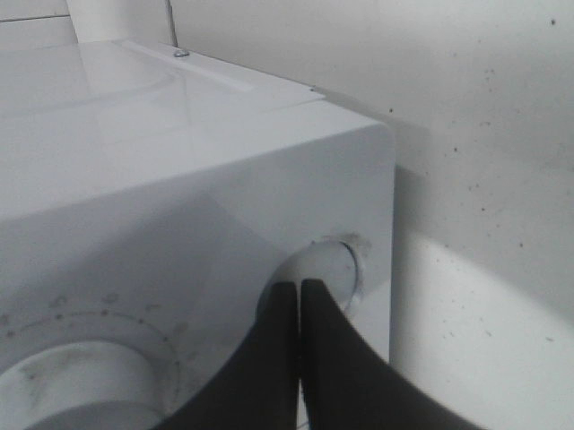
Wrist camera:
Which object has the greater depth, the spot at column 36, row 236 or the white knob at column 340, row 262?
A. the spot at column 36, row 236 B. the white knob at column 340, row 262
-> B
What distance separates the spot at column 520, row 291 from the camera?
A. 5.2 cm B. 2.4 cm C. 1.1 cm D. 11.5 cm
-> D
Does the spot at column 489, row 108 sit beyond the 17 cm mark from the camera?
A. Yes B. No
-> B
